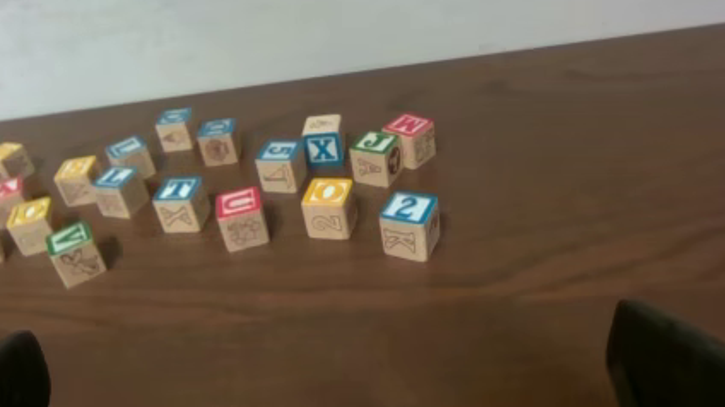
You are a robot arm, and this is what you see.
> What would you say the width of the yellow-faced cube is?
0.035 metres.
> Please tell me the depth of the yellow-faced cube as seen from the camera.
0.370 metres.
